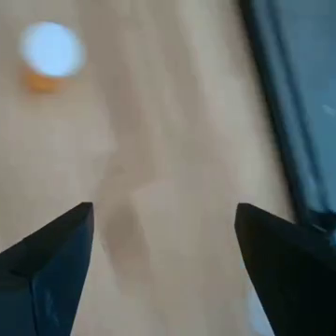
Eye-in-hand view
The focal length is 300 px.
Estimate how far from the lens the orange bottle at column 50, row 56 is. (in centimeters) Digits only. 25.3
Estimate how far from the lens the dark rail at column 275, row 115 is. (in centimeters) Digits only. 45.0
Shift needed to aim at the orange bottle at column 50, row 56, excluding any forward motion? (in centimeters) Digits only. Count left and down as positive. (8.2, -5.3)
